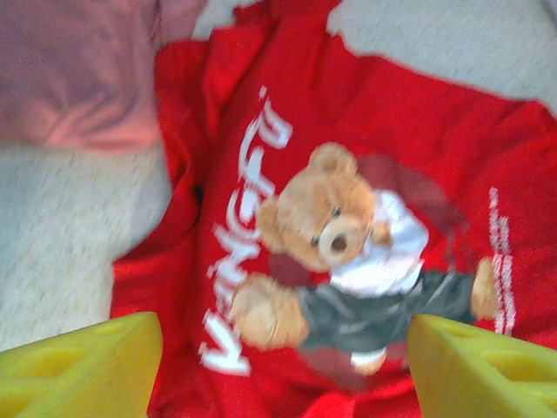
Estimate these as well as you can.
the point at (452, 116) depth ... 0.399 m.
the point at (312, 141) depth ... 0.347 m.
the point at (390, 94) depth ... 0.382 m.
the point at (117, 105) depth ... 0.284 m.
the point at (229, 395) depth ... 0.251 m.
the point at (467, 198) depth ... 0.376 m.
